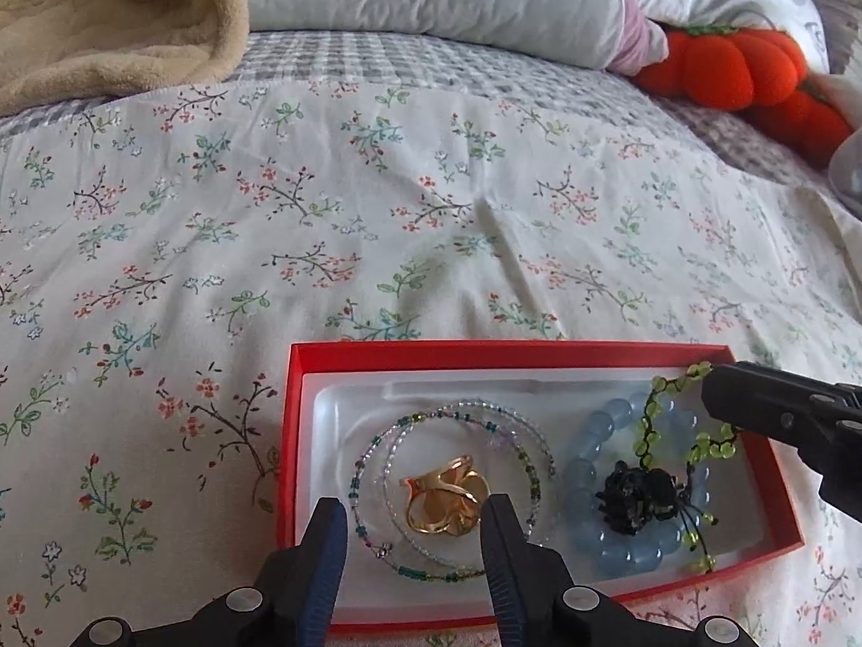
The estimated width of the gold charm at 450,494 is 0.03 meters.
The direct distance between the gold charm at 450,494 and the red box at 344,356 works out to 0.06 meters.
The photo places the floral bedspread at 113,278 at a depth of 0.24 meters.
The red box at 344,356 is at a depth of 0.16 meters.
